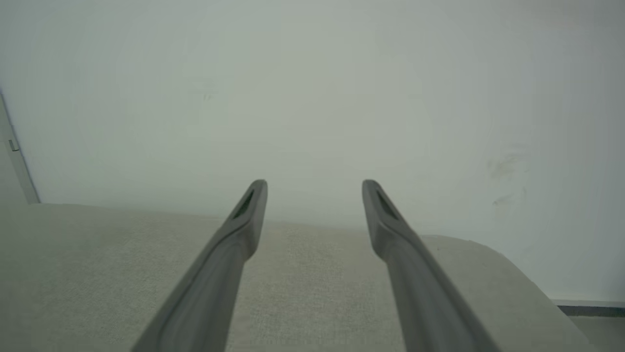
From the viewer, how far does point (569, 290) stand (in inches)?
26.13

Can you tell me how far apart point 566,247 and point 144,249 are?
1006 mm

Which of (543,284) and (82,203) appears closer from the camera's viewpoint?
(543,284)

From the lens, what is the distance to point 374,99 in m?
0.56

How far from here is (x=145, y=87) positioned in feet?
2.01

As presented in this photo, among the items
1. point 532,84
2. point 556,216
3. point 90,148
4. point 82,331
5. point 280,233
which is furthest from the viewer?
point 90,148

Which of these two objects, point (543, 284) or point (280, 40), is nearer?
point (280, 40)

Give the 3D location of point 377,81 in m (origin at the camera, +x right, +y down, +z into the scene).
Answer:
(0.153, -0.210, 0.551)

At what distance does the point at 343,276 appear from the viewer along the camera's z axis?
1.128 ft

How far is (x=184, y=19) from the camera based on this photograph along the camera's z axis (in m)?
0.56

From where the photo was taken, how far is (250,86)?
0.58 metres

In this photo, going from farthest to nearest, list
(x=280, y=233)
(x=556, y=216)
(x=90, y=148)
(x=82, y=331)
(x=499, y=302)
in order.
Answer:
(x=90, y=148), (x=556, y=216), (x=280, y=233), (x=499, y=302), (x=82, y=331)

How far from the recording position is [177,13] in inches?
21.85

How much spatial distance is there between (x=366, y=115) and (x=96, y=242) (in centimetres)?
58.6

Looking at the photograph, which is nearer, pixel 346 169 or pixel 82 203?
pixel 346 169

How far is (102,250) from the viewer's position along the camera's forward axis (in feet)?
1.23

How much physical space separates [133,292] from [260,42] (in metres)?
0.54

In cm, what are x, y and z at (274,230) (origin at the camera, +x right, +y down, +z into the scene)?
(-7.1, 11.0, 46.5)

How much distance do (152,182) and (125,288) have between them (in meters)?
0.46

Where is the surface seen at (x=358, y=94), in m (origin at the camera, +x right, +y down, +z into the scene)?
(0.110, -0.185, 0.562)

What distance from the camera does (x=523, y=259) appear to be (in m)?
0.64

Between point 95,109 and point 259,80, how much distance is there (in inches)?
18.92

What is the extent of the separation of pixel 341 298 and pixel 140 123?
0.67 m
